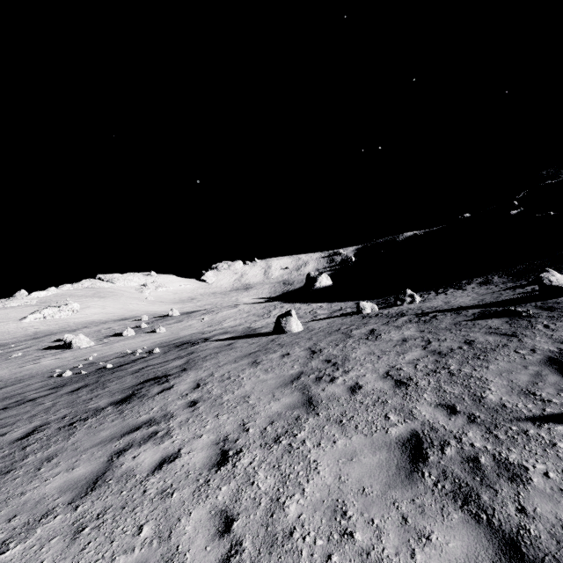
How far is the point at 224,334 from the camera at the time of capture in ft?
67.2

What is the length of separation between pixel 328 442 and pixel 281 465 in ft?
2.90

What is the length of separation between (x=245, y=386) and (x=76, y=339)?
83.2ft

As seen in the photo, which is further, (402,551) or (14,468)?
(14,468)

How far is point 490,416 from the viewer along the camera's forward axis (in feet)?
15.3

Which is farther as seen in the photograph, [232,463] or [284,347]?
[284,347]

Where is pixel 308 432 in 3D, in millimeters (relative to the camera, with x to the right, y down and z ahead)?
(492, 2766, 5160)

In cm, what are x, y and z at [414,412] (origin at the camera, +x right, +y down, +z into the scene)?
(245, 241, 518)

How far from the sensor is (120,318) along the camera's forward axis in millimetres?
55812

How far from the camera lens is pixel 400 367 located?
733 centimetres

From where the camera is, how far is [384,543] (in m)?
2.97

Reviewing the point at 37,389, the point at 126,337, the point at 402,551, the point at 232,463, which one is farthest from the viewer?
the point at 126,337

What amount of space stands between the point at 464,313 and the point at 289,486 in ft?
35.7

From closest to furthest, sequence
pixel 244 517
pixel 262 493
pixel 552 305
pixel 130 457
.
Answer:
pixel 244 517 < pixel 262 493 < pixel 130 457 < pixel 552 305

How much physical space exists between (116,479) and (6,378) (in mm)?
18053

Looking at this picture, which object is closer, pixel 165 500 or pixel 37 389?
pixel 165 500

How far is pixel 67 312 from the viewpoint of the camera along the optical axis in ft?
195

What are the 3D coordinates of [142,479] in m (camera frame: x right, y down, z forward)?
(-2.24, 3.21, 4.56)

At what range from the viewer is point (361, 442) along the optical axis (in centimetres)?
462

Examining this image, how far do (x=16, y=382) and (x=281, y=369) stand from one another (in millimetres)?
15485

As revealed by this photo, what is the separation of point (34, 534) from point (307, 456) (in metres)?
3.83

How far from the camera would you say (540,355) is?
6336mm

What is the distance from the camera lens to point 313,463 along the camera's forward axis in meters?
4.33
